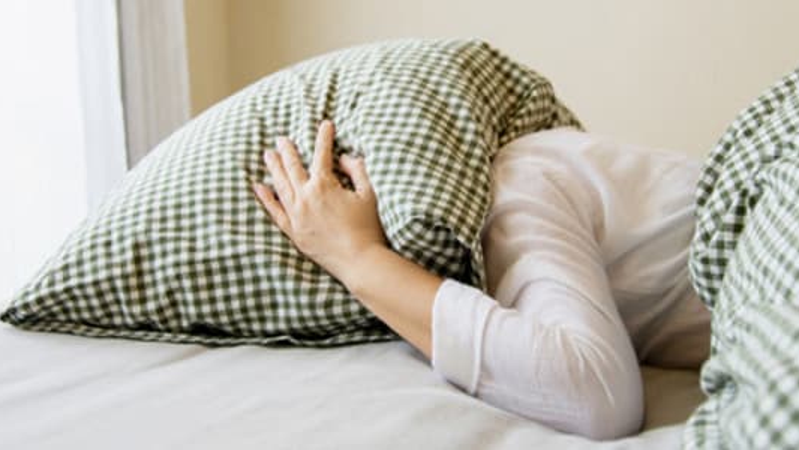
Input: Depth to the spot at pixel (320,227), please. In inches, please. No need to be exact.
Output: about 50 in
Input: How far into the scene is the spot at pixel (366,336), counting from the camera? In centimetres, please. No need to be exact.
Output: about 129 cm
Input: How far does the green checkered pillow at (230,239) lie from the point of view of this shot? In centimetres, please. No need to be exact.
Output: about 125 cm
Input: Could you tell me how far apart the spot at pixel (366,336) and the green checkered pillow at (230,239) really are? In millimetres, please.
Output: about 166 mm
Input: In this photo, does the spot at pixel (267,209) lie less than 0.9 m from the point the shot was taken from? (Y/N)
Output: N
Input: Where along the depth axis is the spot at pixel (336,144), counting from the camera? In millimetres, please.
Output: about 1342 mm
